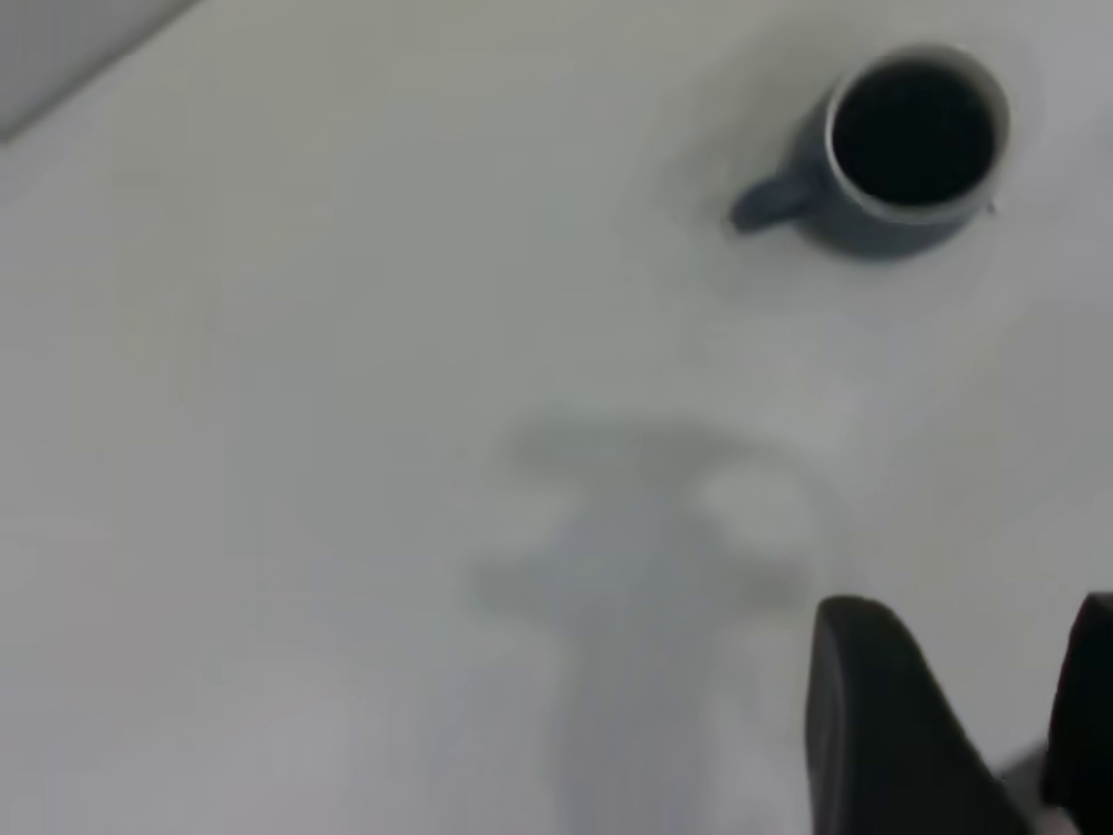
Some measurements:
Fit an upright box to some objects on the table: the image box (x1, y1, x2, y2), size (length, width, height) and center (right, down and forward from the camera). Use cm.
dark gray mug: [730, 43, 1010, 257]; [10.9, 8.3, 10.3]; [15.0, -12.8, 50.9] cm

